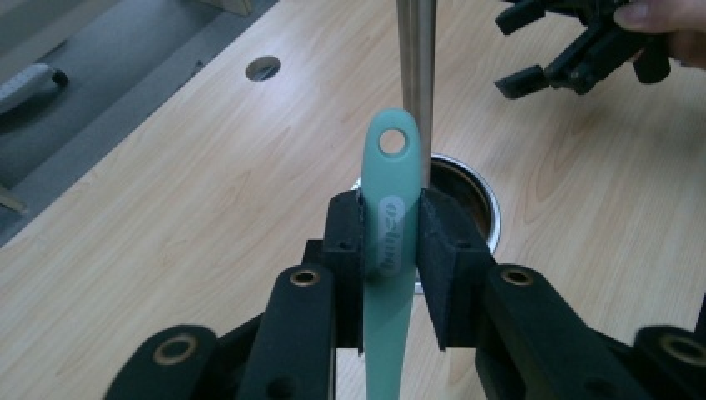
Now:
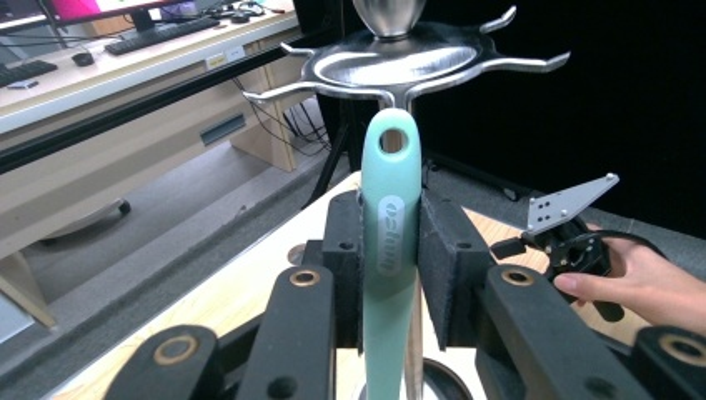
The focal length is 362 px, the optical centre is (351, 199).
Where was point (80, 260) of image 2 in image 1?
[29, 142]
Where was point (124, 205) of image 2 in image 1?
[58, 76]
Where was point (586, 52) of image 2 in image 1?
out of view
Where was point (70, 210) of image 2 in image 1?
out of view
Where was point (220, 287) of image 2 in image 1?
[170, 117]
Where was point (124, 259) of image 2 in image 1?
[77, 135]
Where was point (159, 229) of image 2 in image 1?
[108, 98]
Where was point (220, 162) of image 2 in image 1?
[160, 13]
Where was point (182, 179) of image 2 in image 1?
[120, 38]
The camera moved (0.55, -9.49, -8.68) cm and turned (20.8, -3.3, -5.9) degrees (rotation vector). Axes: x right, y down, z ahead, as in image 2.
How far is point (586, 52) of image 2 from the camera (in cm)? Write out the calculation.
In image 1: out of view, so can't triangulate
Depth ≈ 111.9 cm
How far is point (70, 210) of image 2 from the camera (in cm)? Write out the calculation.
In image 1: out of view, so can't triangulate
Depth ≈ 126.8 cm
